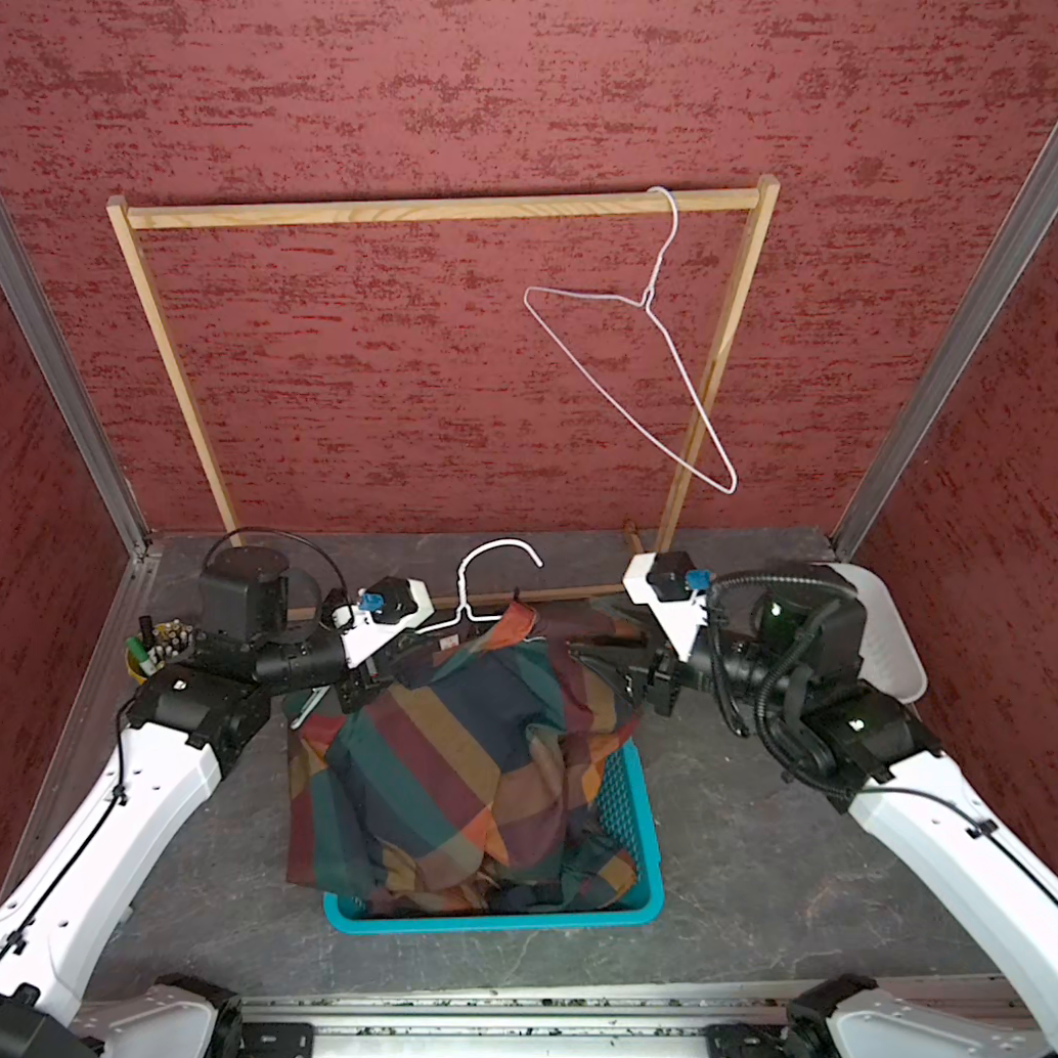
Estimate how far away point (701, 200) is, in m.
0.683
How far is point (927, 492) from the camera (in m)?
1.070
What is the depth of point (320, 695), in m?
0.714
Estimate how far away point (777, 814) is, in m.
0.937
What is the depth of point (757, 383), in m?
1.034
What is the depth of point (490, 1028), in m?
0.790
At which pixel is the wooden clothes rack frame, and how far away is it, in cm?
(759, 192), 69.1 cm
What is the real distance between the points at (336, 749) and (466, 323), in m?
0.577
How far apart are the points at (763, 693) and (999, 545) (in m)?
0.585
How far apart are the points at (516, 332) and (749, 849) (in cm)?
71.8
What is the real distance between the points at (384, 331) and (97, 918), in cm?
77.1
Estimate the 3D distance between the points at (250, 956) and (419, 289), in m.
0.813
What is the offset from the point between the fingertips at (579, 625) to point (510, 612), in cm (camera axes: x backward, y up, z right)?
-1.2, 1.2, -6.4
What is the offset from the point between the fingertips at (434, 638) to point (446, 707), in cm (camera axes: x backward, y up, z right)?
-2.5, -7.0, 1.1
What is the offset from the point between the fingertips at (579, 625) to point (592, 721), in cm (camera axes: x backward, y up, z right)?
-3.2, -9.4, 1.8
